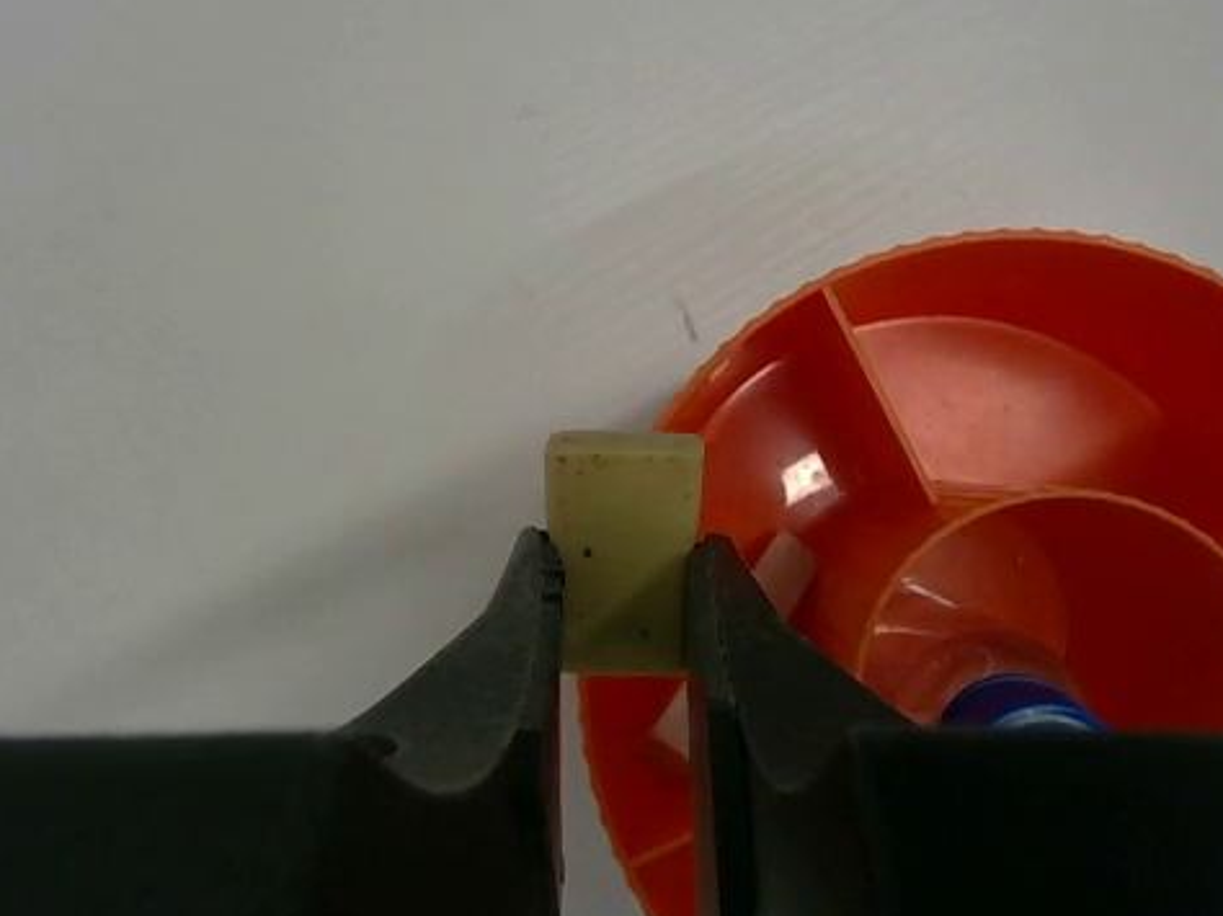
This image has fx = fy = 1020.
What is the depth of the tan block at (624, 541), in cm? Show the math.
Actual size: about 3.4 cm
Edges: (624, 434), (624, 674)
Size in the image = 674 - 434 = 240 px
Depth = focal length * actual size / size in the image = 1020 * 3.4 / 240 = 14.4 cm
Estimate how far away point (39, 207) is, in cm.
28.6
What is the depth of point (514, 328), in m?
0.274
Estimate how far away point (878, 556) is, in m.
0.169
